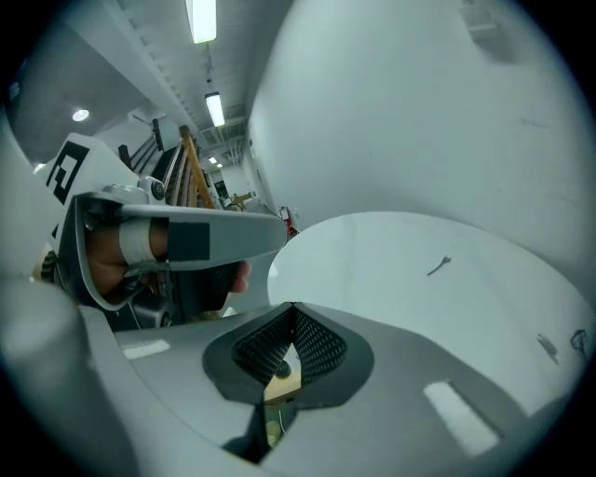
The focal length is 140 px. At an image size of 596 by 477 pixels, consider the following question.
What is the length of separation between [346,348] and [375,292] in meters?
0.21

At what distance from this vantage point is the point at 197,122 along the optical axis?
2.12 meters

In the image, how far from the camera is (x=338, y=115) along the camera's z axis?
57.6 cm

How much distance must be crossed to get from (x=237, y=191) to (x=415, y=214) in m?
4.94

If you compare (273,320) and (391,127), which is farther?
(391,127)

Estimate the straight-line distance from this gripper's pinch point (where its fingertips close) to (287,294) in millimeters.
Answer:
176

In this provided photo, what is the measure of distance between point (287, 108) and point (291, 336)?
1459 millimetres

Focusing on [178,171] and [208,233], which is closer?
[208,233]

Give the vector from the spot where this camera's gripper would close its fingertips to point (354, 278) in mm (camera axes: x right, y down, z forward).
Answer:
(121, 31, 158)

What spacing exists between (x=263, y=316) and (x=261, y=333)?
14mm

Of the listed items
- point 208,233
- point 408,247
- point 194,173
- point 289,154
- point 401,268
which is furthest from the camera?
point 194,173

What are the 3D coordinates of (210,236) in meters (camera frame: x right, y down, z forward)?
(-0.047, 0.000, 0.069)

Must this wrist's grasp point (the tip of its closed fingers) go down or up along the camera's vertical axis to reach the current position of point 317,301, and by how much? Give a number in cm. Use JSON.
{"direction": "down", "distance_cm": 6.5}

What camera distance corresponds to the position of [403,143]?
380mm

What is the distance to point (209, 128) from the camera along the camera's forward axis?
7.808 ft

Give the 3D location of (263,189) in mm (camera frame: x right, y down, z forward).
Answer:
(-865, -1188, 3424)

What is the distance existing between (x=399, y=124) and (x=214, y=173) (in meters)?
5.08

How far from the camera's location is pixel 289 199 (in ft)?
6.09

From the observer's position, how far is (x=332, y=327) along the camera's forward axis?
0.07m

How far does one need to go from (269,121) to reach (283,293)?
191.0 centimetres

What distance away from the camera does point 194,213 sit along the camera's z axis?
0.06 metres

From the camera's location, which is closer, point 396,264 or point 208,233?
point 208,233

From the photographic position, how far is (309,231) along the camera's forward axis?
492mm

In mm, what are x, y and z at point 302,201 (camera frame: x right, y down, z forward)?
(54, -372, 1484)

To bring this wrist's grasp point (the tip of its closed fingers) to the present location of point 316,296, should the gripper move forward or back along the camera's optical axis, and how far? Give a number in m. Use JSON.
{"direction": "forward", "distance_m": 0.144}

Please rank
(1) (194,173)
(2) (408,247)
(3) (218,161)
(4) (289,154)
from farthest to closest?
(3) (218,161) → (1) (194,173) → (4) (289,154) → (2) (408,247)

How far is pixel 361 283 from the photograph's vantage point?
248 mm
